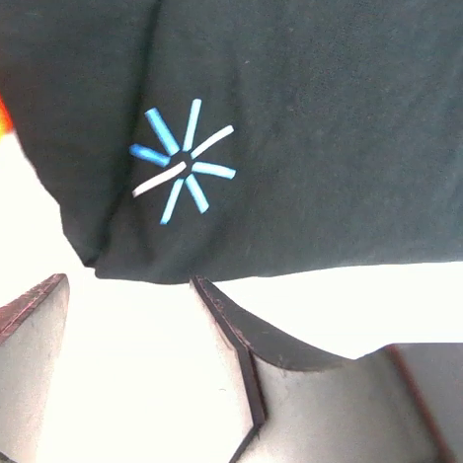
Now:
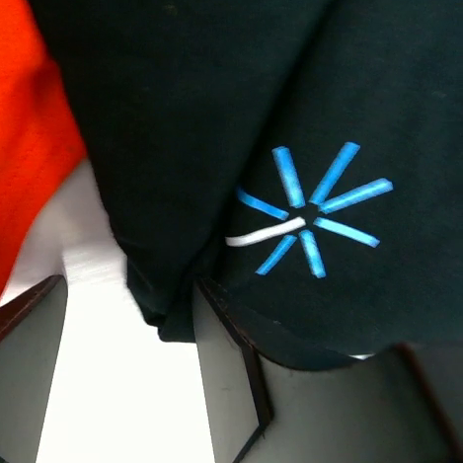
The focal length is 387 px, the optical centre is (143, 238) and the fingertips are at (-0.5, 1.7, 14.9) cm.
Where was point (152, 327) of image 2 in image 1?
[89, 268]
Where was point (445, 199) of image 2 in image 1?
[270, 137]
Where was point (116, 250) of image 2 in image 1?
[46, 194]
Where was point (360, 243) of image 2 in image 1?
[224, 178]
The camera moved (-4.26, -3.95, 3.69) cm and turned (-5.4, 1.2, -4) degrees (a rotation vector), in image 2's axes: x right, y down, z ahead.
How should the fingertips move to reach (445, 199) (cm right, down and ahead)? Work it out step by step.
Match in image 1: (270, 137)
Lens distortion: small
Corrected for the turn = (270, 137) rotated by (5.4, -1.2, 4) degrees = (273, 107)
Disparity in x = 273 - 445 = -172 px
Pixels from centre = 273 - 143 = 130 px
Depth = (focal length * move right - pixels from centre * move ahead) / disparity = (387 * (-4.26) - 130 * 3.69) / (-172) = (-1648.62 - 479.7) / (-172) = -2128.32 / (-172) = 12.4 cm
Right of the camera = (x - centre x) * depth / focal length = (445 - 143) * 12.4 / 387 = 9.7 cm
Down from the camera = (y - centre y) * depth / focal length = (199 - 238) * 12.4 / 387 = -1.2 cm
Offset = (right, down, depth) - fingertips = (9.7, -1.2, 12.4) - (-0.5, 1.7, 14.9) = (10.2, -2.9, -2.5) cm
Between the fingers? no
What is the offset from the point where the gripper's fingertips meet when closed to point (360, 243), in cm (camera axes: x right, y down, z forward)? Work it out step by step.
Match in image 1: (224, 178)
Lens distortion: small
Corrected for the turn = (224, 178) rotated by (5.4, -1.2, 4) degrees = (222, 146)
Disparity in x = 222 - 360 = -138 px
Pixels from centre = 222 - 143 = 79 px
Depth = (focal length * move right - pixels from centre * move ahead) / disparity = (387 * (-4.26) - 79 * 3.69) / (-138) = (-1648.62 - 291.51) / (-138) = -1940.13 / (-138) = 14.1 cm
Right of the camera = (x - centre x) * depth / focal length = (360 - 143) * 14.1 / 387 = 7.9 cm
Down from the camera = (y - centre y) * depth / focal length = (243 - 238) * 14.1 / 387 = 0.2 cm
Offset = (right, down, depth) - fingertips = (7.9, 0.2, 14.1) - (-0.5, 1.7, 14.9) = (8.4, -1.5, -0.8) cm
Between the fingers? no
